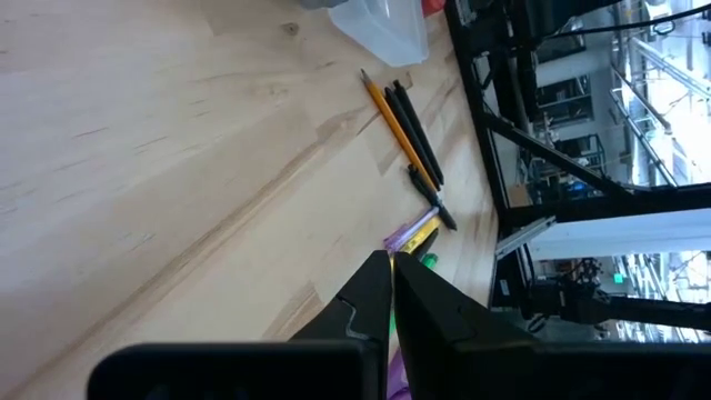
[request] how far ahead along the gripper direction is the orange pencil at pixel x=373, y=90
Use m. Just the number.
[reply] 0.223
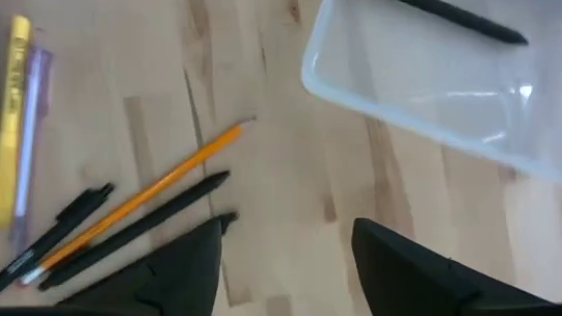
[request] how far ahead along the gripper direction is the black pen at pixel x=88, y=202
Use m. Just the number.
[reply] 0.111
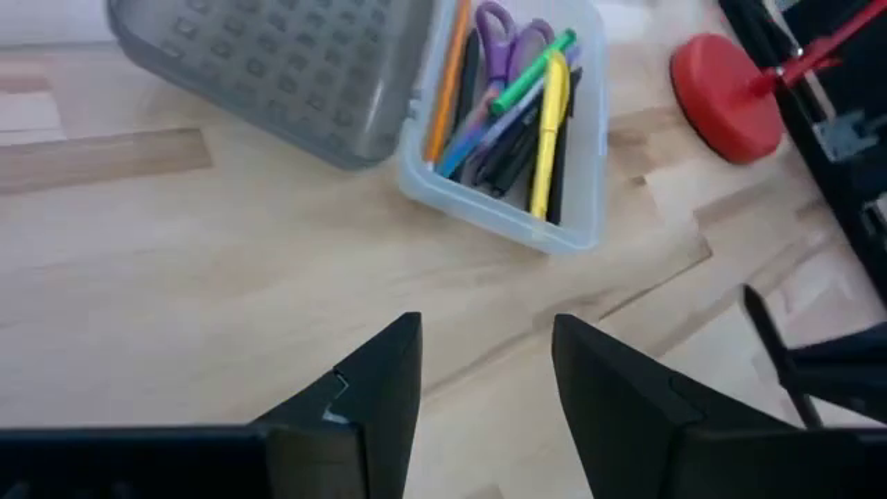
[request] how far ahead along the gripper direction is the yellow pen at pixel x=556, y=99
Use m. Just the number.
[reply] 0.222
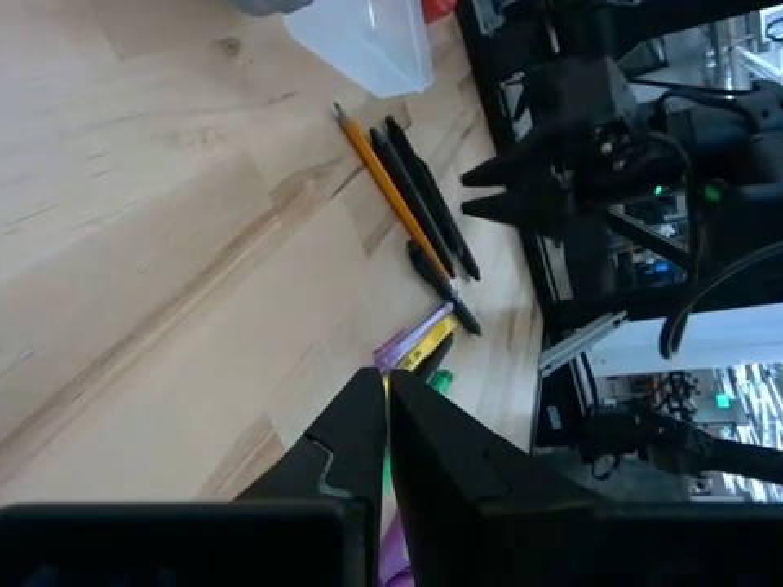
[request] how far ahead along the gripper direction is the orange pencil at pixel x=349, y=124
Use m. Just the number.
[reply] 0.222
